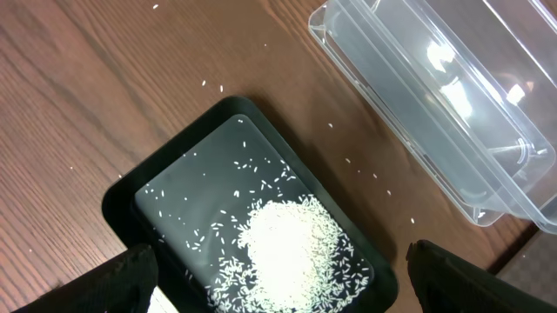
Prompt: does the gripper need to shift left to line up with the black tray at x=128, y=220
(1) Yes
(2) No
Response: 1

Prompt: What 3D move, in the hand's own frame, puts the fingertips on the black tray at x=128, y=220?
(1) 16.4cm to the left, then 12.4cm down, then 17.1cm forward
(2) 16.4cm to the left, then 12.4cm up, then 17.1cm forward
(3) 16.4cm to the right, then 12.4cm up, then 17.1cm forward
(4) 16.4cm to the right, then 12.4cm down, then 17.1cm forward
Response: 1

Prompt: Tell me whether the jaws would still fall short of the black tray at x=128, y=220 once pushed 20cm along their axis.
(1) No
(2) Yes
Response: 1

